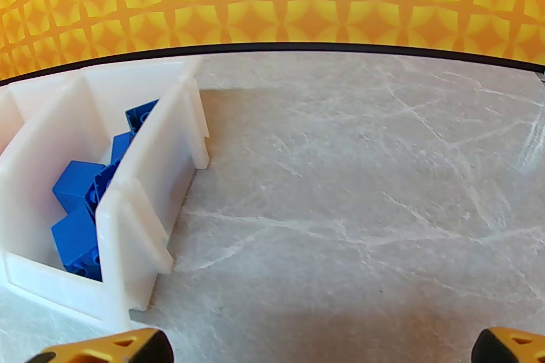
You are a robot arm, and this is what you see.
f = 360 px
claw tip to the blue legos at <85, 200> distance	7.4 inches
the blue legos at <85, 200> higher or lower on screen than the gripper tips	higher
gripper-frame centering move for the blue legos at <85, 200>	left 6.0 inches; down 1.0 inches
